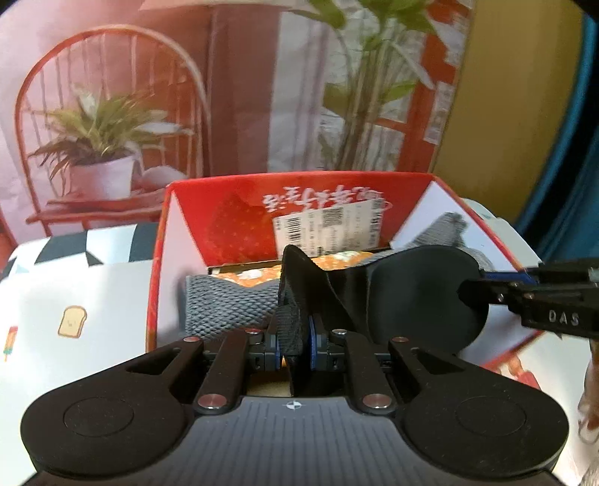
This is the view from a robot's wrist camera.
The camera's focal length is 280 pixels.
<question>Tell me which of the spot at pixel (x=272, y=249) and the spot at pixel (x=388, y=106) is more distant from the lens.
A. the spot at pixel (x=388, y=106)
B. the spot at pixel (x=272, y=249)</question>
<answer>A. the spot at pixel (x=388, y=106)</answer>
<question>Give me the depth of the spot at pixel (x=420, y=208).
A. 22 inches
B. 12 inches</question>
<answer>B. 12 inches</answer>
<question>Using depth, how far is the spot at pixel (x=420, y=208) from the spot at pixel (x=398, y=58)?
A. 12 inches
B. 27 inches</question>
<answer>A. 12 inches</answer>
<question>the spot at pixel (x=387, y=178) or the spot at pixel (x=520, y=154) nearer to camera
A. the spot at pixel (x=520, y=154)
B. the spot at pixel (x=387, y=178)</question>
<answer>B. the spot at pixel (x=387, y=178)</answer>
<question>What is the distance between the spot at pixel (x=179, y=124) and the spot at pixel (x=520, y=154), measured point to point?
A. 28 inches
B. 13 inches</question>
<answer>A. 28 inches</answer>
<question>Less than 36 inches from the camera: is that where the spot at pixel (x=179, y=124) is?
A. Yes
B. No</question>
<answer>A. Yes</answer>
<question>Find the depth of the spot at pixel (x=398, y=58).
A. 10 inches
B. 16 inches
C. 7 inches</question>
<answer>B. 16 inches</answer>
